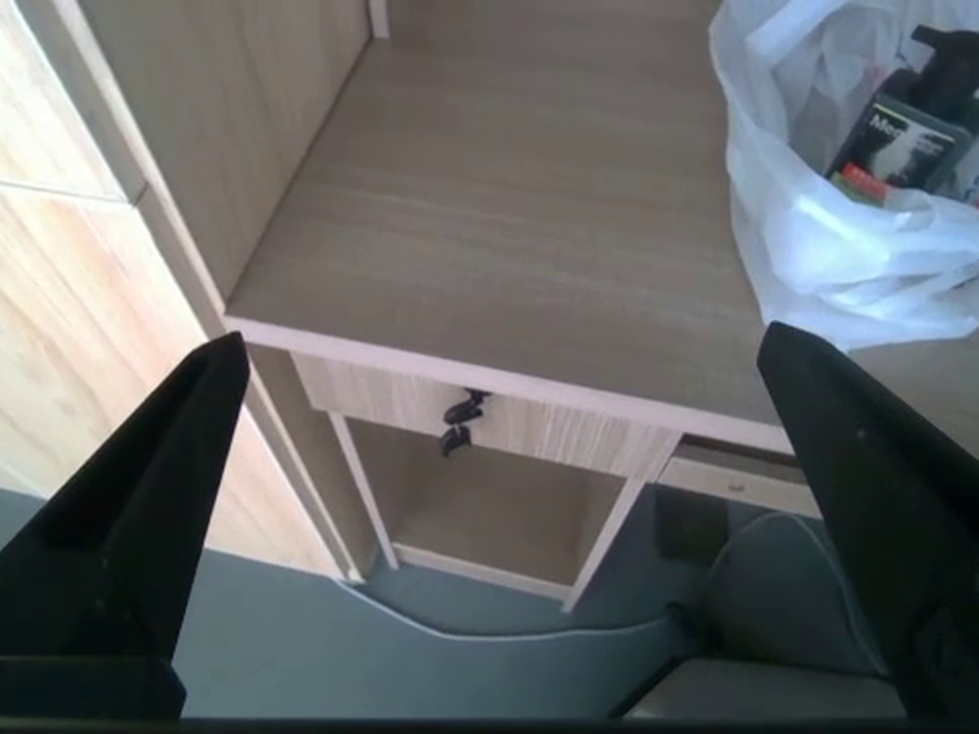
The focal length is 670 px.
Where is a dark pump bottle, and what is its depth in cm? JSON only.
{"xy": [924, 119], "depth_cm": 36.5}
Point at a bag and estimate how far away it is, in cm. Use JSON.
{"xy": [871, 274], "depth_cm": 35.2}
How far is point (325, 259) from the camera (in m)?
0.442
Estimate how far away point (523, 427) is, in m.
0.462
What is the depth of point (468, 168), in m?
0.477
